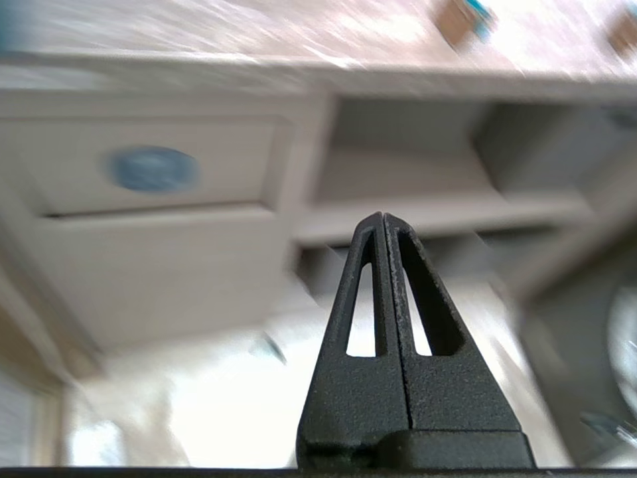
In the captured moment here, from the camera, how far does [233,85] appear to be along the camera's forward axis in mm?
405

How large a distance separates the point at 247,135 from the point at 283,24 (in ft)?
0.45

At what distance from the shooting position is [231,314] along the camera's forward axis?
1.02 metres

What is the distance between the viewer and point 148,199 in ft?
1.98

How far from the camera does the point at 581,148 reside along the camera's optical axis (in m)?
0.82

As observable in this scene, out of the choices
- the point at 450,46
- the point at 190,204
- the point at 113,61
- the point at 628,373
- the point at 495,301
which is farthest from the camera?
the point at 495,301

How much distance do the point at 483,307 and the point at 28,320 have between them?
115.3cm

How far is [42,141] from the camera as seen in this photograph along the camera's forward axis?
460mm

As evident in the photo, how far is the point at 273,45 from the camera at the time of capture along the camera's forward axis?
1.339 ft

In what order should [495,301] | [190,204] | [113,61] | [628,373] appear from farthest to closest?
[495,301] → [628,373] → [190,204] → [113,61]

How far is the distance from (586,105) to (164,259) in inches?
29.43

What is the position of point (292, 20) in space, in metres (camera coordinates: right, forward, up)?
(-0.026, 0.434, 0.215)

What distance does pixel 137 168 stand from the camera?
53.7 cm

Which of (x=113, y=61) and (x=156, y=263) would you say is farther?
(x=156, y=263)

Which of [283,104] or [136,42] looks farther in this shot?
[283,104]

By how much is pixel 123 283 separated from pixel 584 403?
1.10 m

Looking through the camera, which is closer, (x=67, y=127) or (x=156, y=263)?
(x=67, y=127)

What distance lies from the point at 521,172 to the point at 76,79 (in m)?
0.80

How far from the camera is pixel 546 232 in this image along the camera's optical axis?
109.4 centimetres

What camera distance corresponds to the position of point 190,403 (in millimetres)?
1048

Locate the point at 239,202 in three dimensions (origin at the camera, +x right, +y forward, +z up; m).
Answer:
(-0.116, 0.657, 0.054)

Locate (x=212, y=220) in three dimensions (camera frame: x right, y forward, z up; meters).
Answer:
(-0.158, 0.665, 0.027)

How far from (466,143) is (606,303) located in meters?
0.50
